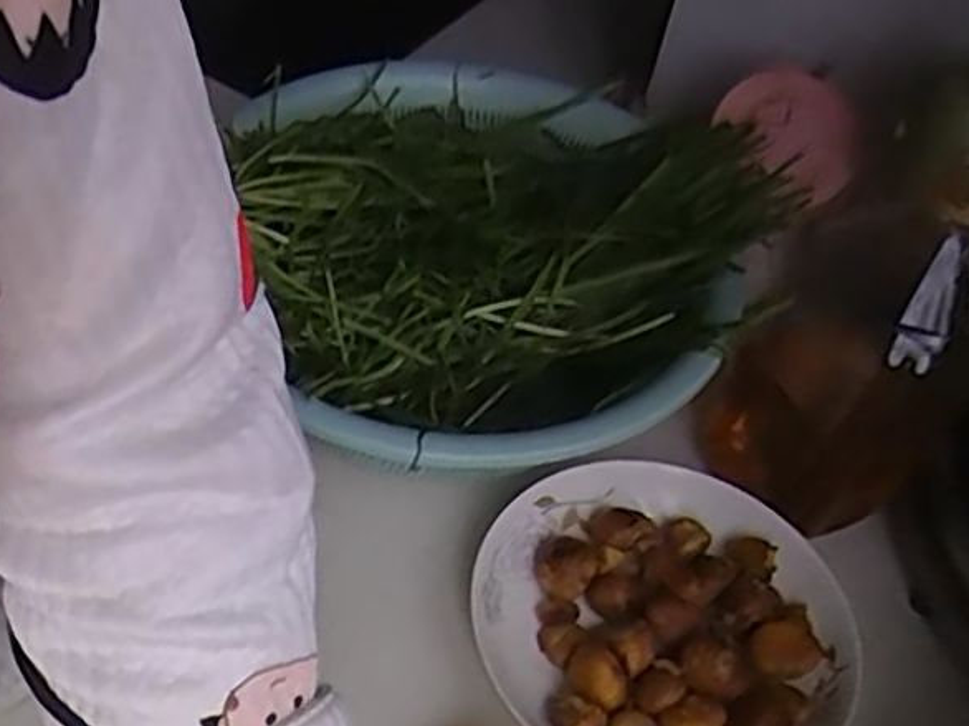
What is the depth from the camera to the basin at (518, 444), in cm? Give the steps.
Opposite edges: (234, 121), (768, 263)
Physical size parallel to the image plane ≈ 31.2 cm
Apparent size = √((768 − 234)² + (263 − 121)²) = 553 px
Focal length ≈ 1000 px
Depth = focal length × physical size / apparent size = 1000 × 31.2 / 553 = 56.4 cm
